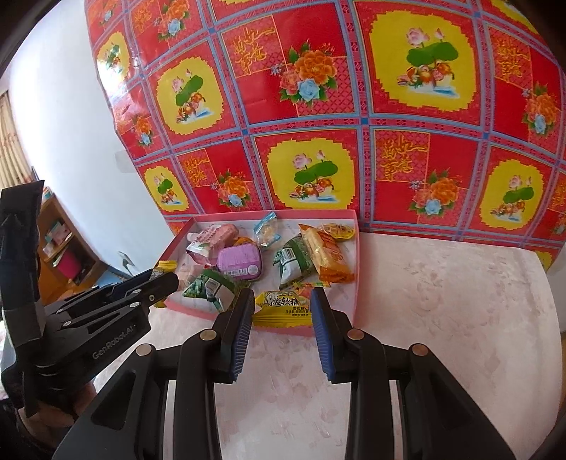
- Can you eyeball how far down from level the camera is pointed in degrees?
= 39
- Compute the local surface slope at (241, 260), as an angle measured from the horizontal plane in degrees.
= 27
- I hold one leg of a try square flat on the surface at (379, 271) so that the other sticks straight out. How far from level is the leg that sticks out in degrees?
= 90
